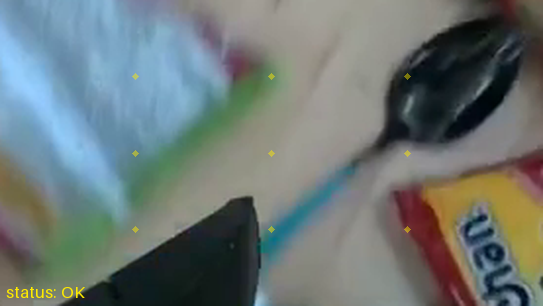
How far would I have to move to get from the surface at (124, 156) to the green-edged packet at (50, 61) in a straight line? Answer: 4.0 cm
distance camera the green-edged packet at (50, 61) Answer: 22.8 cm
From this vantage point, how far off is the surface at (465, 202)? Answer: 23.0 cm
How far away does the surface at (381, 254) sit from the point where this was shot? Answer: 25.5 cm
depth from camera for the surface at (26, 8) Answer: 23.1 cm
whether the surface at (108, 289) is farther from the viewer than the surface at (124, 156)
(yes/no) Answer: no
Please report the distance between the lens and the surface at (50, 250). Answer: 24.3 cm
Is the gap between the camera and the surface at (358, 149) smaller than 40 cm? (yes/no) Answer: yes
